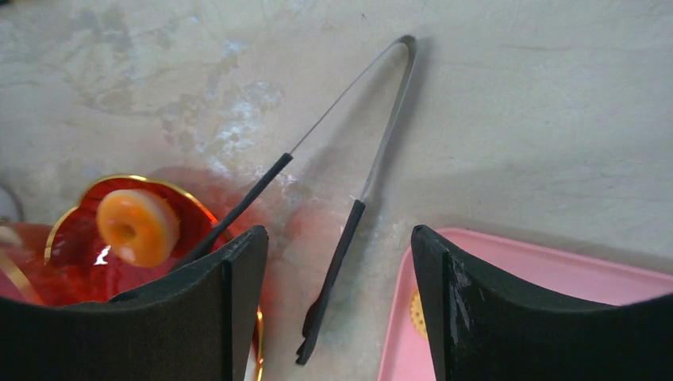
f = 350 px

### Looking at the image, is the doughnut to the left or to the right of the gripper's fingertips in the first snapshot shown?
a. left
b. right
a. left

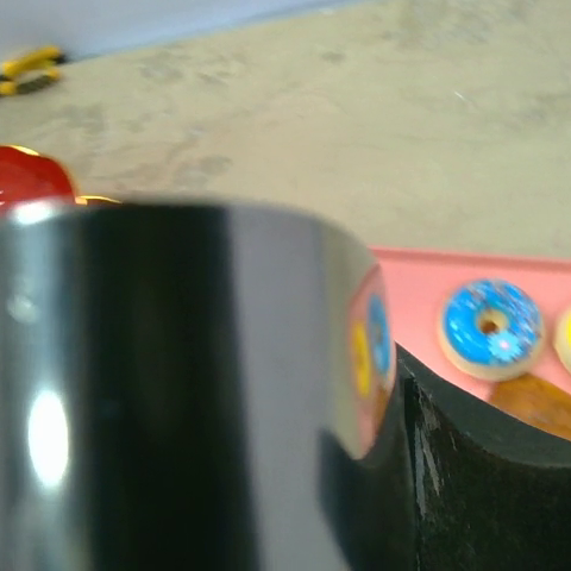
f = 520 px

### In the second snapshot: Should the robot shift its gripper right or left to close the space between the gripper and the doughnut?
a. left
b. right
b. right

